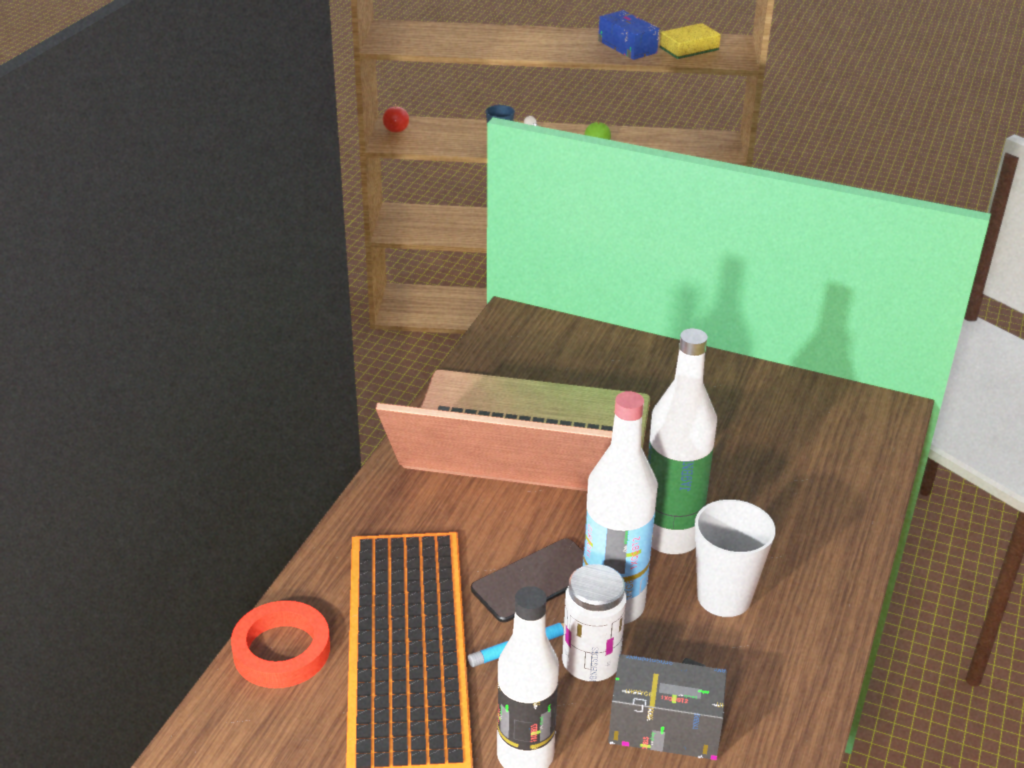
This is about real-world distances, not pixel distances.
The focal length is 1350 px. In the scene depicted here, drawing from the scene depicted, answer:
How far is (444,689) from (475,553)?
0.760 feet

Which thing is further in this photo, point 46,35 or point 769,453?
point 46,35

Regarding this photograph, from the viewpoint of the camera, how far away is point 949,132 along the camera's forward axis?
14.380ft

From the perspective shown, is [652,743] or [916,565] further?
[916,565]

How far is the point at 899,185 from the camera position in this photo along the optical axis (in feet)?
13.42

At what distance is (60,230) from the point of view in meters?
1.52

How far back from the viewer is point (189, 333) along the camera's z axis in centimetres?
182.5

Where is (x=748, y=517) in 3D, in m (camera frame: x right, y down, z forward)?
(0.276, 0.156, 1.581)

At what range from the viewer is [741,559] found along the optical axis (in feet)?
4.97

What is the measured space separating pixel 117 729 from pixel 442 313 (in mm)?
1756

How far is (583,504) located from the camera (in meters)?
1.74

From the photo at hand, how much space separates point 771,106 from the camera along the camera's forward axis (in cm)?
452.0

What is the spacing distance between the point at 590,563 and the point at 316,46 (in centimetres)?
89.5

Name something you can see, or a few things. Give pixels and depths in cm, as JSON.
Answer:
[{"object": "keyboard", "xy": [407, 654], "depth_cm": 151.5}, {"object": "jar", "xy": [594, 622], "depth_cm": 144.3}]

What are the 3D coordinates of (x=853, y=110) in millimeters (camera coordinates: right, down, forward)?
(1137, -911, 4504)

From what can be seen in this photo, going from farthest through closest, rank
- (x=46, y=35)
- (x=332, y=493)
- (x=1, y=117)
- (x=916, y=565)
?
(x=46, y=35) > (x=916, y=565) > (x=332, y=493) > (x=1, y=117)

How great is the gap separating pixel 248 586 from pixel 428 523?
0.59 metres

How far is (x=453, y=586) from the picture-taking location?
5.252 feet
